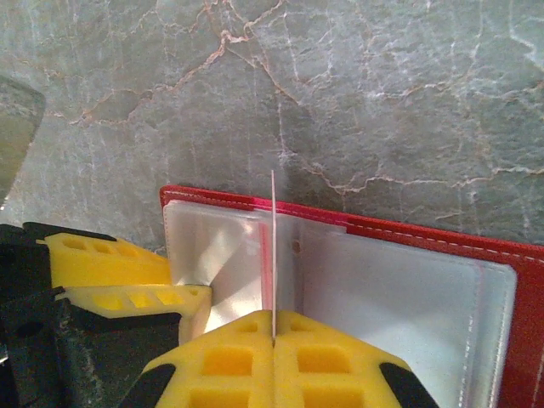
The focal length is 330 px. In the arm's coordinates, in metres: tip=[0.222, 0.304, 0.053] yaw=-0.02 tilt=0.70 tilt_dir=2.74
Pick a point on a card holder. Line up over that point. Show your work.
Card holder: pixel (408, 233)
Where the gripper would land: (330, 286)
Error right in the picture ≈ 0.024 m
Error up in the picture ≈ 0.023 m
Picture right, in the arm's axes = (cos(yaw), sin(yaw)) = (cos(-0.02), sin(-0.02)) = (1.000, -0.020)
Picture up, in the arm's axes = (-sin(yaw), cos(yaw)) = (0.020, 1.000)
Move = error right * picture right + error up * picture up = 0.024 * (1.000, -0.020) + 0.023 * (0.020, 1.000) = (0.024, 0.023) m
Target = tip + move = (0.222, 0.304) + (0.024, 0.023) = (0.246, 0.327) m
Distance to move = sqrt(0.024^2 + 0.023^2) = 0.033 m
Lined up already (within 0.02 m)? 0.033 >= 0.02, so no
